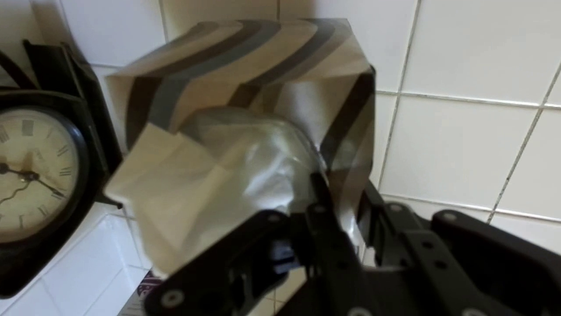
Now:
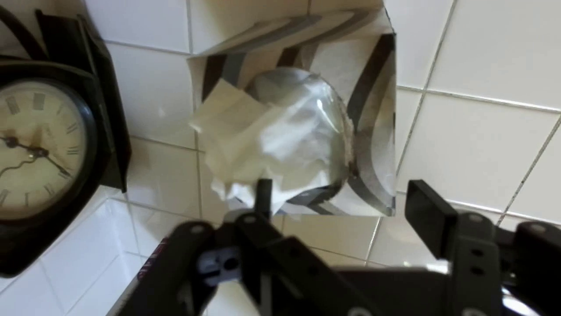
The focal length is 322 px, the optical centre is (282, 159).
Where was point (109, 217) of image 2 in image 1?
[110, 233]
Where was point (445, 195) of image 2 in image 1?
[430, 197]
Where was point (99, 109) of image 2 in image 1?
[88, 130]
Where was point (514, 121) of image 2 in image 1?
[492, 119]
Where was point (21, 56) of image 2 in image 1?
[10, 86]
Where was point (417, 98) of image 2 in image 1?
[393, 101]
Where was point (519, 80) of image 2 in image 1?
[492, 78]
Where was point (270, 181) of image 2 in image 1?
moved
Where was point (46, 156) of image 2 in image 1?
[37, 179]
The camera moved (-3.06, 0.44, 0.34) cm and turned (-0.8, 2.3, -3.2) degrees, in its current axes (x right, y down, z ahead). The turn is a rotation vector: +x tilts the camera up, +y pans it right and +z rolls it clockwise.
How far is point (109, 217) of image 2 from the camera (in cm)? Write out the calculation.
Same point in image 1: (110, 233)
Lens distortion: small
Corrected for the turn = (110, 233) rotated by (0.8, -2.3, 3.2) degrees = (90, 220)
Parallax in x = 90 − 109 = -19 px
Pixels from centre = 90 − 282 = -192 px
Depth = (focal length × move right − pixels from centre × move ahead) ÷ parallax = (322 × (-3.06) − (-192) × 0.34) ÷ (-19) = (-985.32 − (-65.28)) ÷ (-19) = -920.04 ÷ (-19) = 48.4 cm
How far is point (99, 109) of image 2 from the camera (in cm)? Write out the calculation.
Same point in image 1: (88, 130)
Lens distortion: small
Corrected for the turn = (88, 130) rotated by (0.8, -2.3, 3.2) degrees = (72, 113)
Parallax in x = 72 − 99 = -27 px
Pixels from centre = 72 − 282 = -210 px
Depth = (focal length × move right − pixels from centre × move ahead) ÷ parallax = (322 × (-3.06) − (-210) × 0.34) ÷ (-27) = (-985.32 − (-71.4)) ÷ (-27) = -913.92 ÷ (-27) = 33.8 cm
